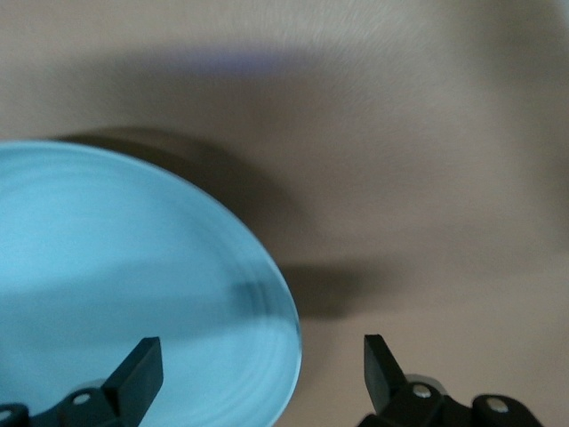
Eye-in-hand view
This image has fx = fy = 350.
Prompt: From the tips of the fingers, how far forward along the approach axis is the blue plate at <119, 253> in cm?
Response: 1.3 cm

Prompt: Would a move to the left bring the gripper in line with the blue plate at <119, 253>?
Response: Yes

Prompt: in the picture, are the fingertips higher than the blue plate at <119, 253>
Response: No

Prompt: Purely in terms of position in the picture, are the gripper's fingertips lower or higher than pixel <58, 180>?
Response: Lower

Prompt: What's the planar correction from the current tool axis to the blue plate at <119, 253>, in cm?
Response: 7.3 cm to the left, 3.9 cm up

